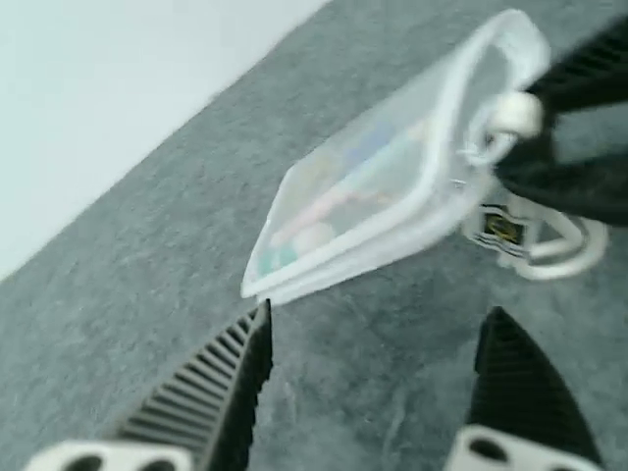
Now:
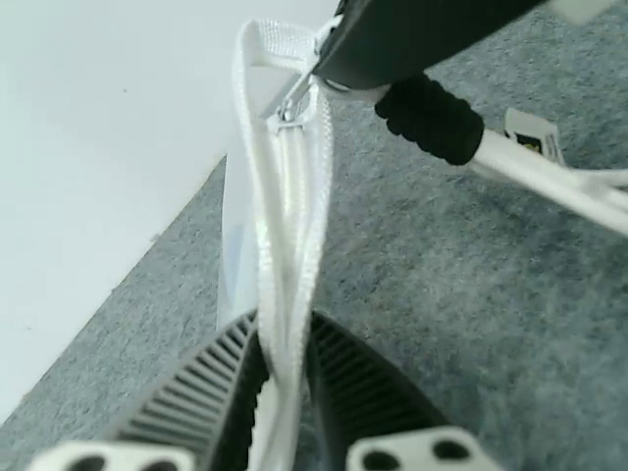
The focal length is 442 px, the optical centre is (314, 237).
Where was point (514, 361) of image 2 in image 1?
[521, 287]
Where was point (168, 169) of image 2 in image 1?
[235, 27]
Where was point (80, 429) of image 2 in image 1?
[134, 247]
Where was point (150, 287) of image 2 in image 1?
[206, 143]
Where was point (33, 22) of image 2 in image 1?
out of view
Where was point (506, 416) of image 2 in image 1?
hidden
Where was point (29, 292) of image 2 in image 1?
[91, 115]
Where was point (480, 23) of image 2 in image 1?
out of view
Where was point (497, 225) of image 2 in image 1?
hidden
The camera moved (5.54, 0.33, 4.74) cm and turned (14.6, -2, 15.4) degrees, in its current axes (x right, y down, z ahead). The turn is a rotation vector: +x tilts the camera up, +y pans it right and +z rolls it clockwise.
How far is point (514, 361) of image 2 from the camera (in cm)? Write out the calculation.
In image 1: (521, 287)
Lens distortion: small
With the camera's turn undone = (521, 287) rotated by (-14.6, 2, -15.4) degrees = (572, 343)
Parallax in x = 572 - 514 = 58 px
Pixels from centre = 572 - 314 = 258 px
Depth = (focal length × move right - pixels from centre × move ahead) / parallax = (442 × 5.54 - 258 × 4.74) / 58 = (2448.68 - 1222.92) / 58 = 1225.76 / 58 = 21.1 cm
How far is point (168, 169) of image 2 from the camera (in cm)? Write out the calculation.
In image 1: (235, 27)
Lens distortion: small
With the camera's turn undone = (235, 27) rotated by (-14.6, 2, -15.4) degrees = (222, 176)
Parallax in x = 222 - 168 = 54 px
Pixels from centre = 222 - 314 = -92 px
Depth = (focal length × move right - pixels from centre × move ahead) / parallax = (442 × 5.54 - (-92) × 4.74) / 54 = (2448.68 - (-436.08)) / 54 = 2884.76 / 54 = 53.4 cm
